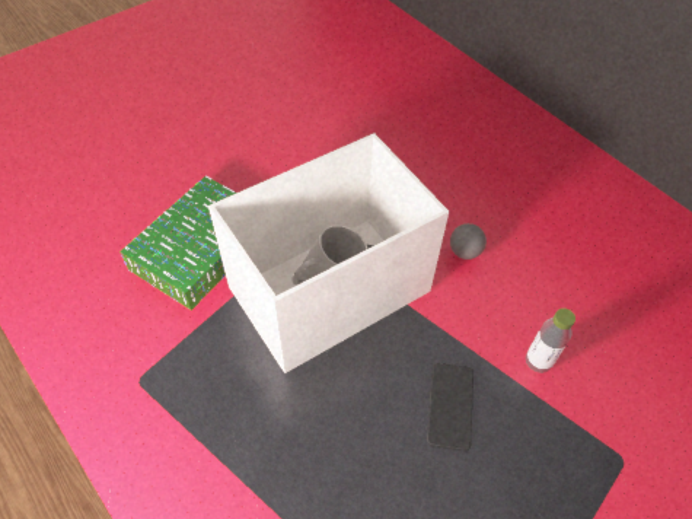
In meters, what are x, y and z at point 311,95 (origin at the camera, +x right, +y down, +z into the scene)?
(-0.080, -0.373, 1.414)

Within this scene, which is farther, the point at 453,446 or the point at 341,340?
the point at 341,340

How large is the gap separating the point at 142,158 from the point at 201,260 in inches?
13.80

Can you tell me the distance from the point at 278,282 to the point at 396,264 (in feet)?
0.83

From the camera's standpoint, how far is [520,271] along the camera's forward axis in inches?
44.61

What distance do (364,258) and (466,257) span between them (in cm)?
30.2

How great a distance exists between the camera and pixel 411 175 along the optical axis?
38.13 inches

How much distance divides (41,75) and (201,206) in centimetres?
61.7

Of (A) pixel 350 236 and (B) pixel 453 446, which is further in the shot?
(A) pixel 350 236

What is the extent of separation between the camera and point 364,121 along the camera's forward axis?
1366 mm

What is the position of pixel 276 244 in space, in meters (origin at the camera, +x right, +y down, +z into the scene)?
(-0.122, -0.026, 1.078)

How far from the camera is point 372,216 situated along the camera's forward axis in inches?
45.85

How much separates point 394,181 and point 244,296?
0.31 metres

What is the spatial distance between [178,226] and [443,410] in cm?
56.2

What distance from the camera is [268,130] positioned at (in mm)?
1343

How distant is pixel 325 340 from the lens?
3.290 feet

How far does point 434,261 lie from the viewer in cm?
102.5

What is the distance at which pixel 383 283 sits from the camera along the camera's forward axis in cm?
97.5

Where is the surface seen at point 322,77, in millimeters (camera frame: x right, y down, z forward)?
(-54, -424, 1451)

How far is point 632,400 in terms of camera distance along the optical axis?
3.233ft
